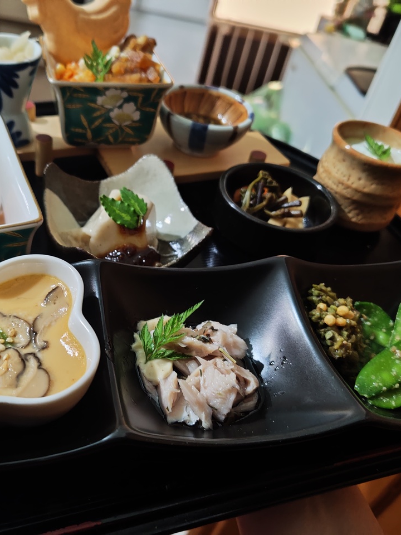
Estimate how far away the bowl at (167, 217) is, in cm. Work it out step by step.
Opposite edges: (47, 227), (211, 228)
Actual span ≈ 10.6 cm
Span in pixels = √((211 - 47)² + (228 - 227)²) = 164 px
Focal length ≈ 470 px
Depth = focal length × actual span / span in pixels = 470 × 10.6 / 164 = 30.4 cm
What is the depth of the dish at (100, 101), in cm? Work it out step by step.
Opposite edges: (49, 82), (172, 82)
Actual span ≈ 9.7 cm
Span in pixels = 172 - 49 = 123 px
Depth = focal length × actual span / span in pixels = 470 × 9.7 / 123 = 37.1 cm
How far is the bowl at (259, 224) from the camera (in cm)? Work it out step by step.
Opposite edges: (214, 208), (338, 208)
Actual span ≈ 8.6 cm
Span in pixels = 338 - 214 = 124 px
Depth = focal length × actual span / span in pixels = 470 × 8.6 / 124 = 32.6 cm
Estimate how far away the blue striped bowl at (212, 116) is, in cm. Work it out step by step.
Opposite edges: (159, 117), (253, 117)
Actual span ≈ 7.5 cm
Span in pixels = 253 - 159 = 94 px
Depth = focal length × actual span / span in pixels = 470 × 7.5 / 94 = 37.5 cm
